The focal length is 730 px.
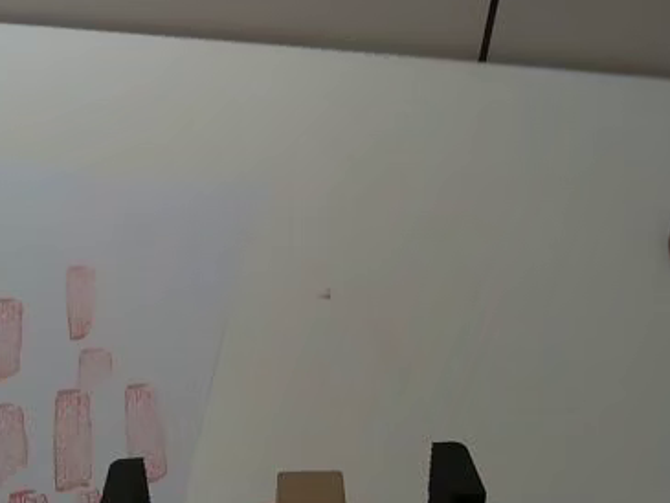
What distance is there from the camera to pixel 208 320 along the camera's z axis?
29.1 centimetres

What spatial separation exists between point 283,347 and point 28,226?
136 mm

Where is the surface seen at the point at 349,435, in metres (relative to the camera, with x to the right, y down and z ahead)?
(0.005, 0.066, 0.256)

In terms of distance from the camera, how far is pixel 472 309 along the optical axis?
1.001 feet

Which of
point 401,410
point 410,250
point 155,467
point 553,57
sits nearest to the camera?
point 155,467

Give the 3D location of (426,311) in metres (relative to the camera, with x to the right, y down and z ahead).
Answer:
(0.037, 0.025, 0.303)

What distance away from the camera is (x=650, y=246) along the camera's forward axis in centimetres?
33.7

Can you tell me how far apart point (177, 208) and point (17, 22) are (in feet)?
0.749

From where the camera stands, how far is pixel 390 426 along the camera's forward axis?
0.856ft

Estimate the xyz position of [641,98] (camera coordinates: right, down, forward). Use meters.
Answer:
(0.170, -0.085, 0.425)

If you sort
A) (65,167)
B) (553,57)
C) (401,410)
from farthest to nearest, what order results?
(553,57) → (65,167) → (401,410)

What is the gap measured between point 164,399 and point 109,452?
0.029 meters

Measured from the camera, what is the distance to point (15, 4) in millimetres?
459

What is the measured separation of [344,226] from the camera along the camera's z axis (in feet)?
1.104

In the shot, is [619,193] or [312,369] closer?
[312,369]

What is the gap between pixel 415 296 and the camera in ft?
1.011

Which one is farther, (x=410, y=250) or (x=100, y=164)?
(x=100, y=164)

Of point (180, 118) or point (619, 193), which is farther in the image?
point (180, 118)

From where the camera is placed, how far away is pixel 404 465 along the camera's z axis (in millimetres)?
249

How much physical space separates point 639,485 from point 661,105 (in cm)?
24.6

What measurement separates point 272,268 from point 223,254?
0.078ft

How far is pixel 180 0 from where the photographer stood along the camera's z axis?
45.0 centimetres

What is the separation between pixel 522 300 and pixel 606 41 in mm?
210
